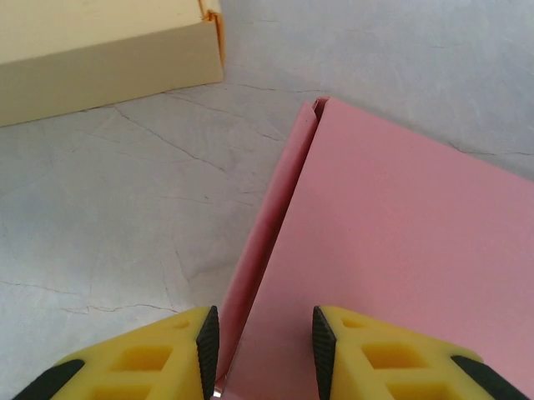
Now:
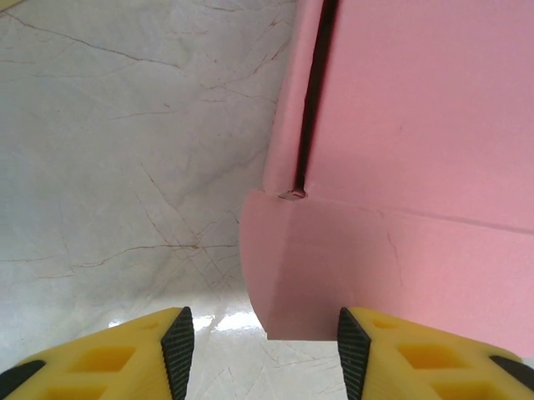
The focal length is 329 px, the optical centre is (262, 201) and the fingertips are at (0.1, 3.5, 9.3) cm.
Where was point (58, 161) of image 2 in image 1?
[110, 218]
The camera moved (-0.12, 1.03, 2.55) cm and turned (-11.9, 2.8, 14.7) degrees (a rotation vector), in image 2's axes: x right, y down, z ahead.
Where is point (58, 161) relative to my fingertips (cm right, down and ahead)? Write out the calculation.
Same point in image 1: (110, 218)
Lens distortion: small
Corrected for the turn = (110, 218) rotated by (11.9, -2.8, -14.7) degrees = (91, 191)
Disparity in x = 91 − 58 = 33 px
Pixels from centre = 91 − 262 = -171 px
Depth = (focal length × move right − pixels from centre × move ahead) / disparity = (329 × (-0.12) − (-171) × 2.55) / 33 = (-39.48 − (-436.05)) / 33 = 396.57 / 33 = 12.0 cm
Right of the camera = (x − centre x) × depth / focal length = (58 − 262) × 12.0 / 329 = -7.4 cm
Down from the camera = (y − centre y) × depth / focal length = (161 − 201) × 12.0 / 329 = -1.5 cm
Offset = (right, down, depth) − fingertips = (-7.4, -1.5, 12.0) − (0.1, 3.5, 9.3) = (-7.5, -5.0, 2.7) cm
Between the fingers? no
